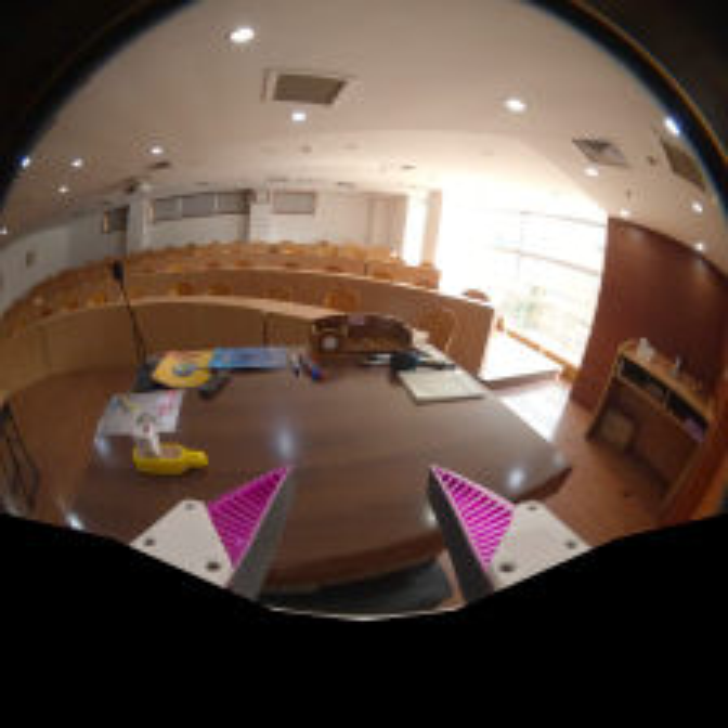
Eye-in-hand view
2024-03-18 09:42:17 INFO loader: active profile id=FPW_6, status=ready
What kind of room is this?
It looks like a lecture hall with curved rows of wooden seating.
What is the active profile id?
FPW_6
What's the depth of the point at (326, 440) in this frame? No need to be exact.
2 feet.
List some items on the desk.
Yellow bottle, papers, pens, wooden organizer, pale flat board
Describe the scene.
A gripper with two pink-ribbed fingers faces a dark, shiny wooden desk holding a yellow bottle, papers, pens and other small items. Behind it, curved rows of wooden seats fill a large room with ceiling lights. Bright daylight comes through big windows on the right.
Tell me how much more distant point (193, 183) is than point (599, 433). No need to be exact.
5 feet.
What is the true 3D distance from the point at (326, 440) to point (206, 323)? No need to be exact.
7 feet.
